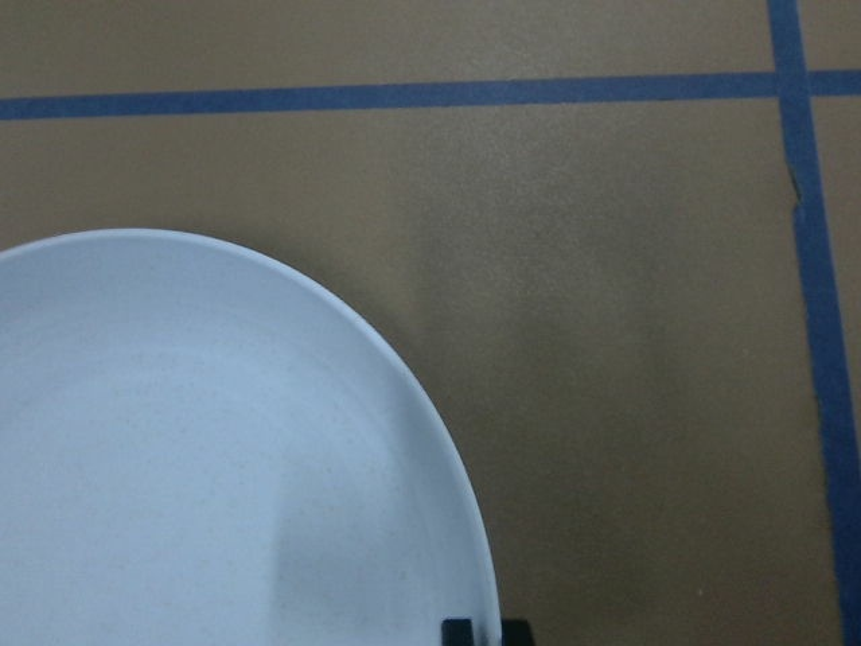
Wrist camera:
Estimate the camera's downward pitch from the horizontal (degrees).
73
